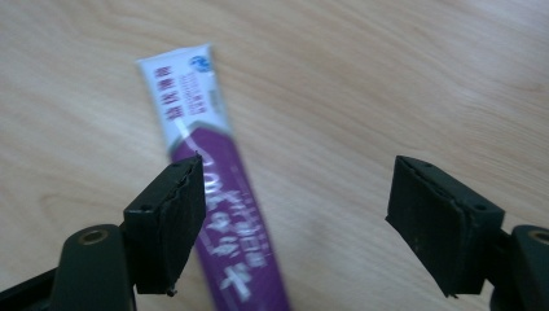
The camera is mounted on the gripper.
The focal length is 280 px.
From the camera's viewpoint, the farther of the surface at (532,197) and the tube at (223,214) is the surface at (532,197).
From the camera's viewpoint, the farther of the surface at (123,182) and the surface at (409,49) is the surface at (409,49).
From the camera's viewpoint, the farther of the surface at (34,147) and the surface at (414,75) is the surface at (414,75).
